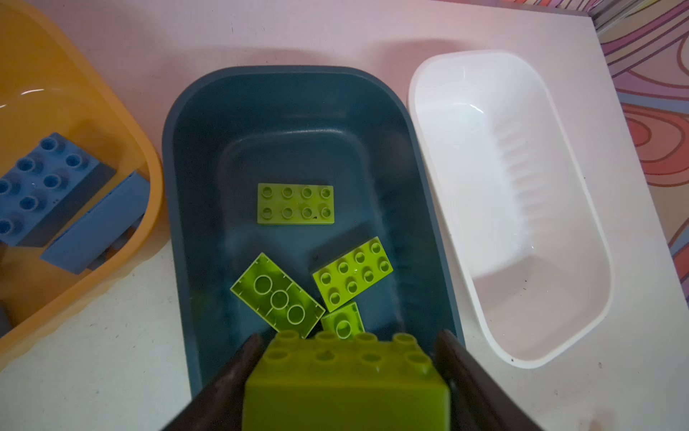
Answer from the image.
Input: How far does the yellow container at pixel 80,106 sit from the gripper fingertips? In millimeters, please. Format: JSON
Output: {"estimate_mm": 243}
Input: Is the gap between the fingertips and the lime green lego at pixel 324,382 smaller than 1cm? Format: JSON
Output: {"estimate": false}
